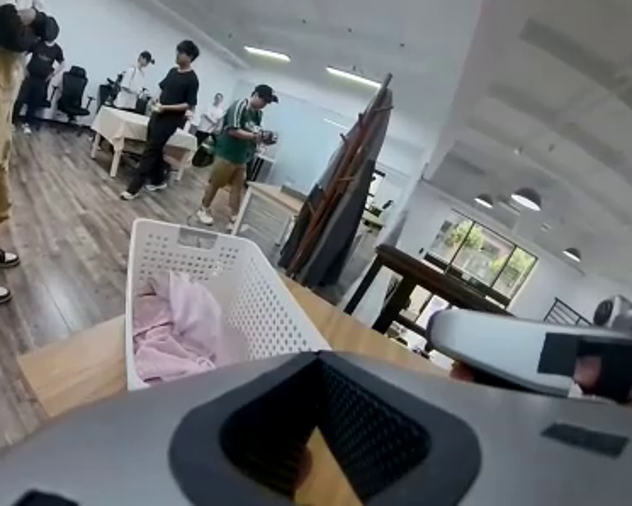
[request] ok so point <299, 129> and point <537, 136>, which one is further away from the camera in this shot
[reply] point <299, 129>
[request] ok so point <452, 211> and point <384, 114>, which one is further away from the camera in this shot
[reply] point <452, 211>
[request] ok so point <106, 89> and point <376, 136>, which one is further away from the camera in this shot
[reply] point <106, 89>
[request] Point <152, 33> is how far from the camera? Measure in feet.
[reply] 10.4 ft
